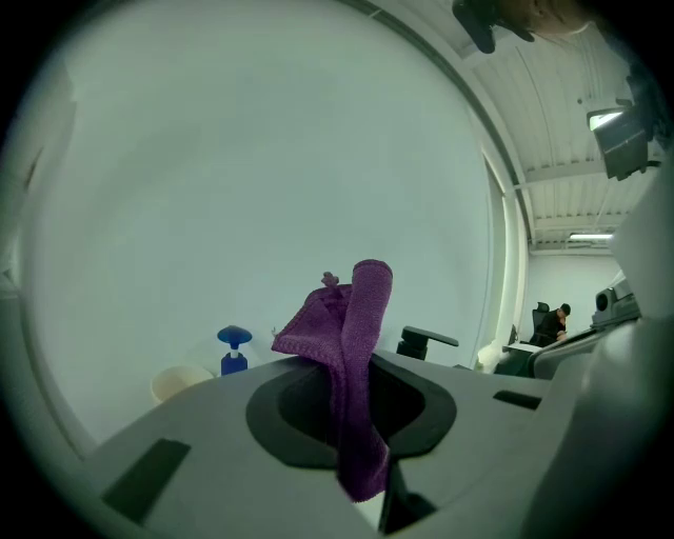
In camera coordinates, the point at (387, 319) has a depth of 30.5 centimetres.
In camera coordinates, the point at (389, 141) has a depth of 30.3 centimetres.
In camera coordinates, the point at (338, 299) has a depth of 10.1 centimetres.
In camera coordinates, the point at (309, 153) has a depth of 22.5 centimetres.
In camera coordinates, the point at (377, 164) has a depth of 28.8 centimetres.
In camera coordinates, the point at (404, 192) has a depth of 32.3 centimetres.
